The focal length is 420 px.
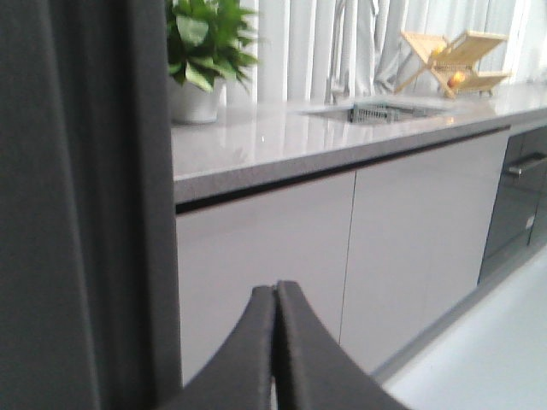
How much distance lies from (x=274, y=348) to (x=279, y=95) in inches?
62.22

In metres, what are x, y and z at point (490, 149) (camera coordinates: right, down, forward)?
(0.773, -0.171, 1.529)

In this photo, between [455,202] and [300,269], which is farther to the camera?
[455,202]

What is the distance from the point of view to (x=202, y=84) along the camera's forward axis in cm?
94.1

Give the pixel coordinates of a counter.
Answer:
[282,137]

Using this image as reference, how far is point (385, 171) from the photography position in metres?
1.070

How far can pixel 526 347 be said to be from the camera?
5.289ft

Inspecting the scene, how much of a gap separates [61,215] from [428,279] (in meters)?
1.469

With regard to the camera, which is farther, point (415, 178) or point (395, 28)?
point (395, 28)

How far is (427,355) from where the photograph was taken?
1551 millimetres

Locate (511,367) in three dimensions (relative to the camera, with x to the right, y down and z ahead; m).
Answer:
(0.838, 0.613, 1.507)

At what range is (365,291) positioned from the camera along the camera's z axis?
115.5 cm

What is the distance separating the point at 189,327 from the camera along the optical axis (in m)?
0.751

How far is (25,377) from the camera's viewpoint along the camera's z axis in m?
0.130

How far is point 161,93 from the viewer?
126 millimetres

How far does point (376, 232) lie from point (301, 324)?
1.061 m

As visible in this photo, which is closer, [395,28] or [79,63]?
[79,63]

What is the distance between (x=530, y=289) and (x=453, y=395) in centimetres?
92.4
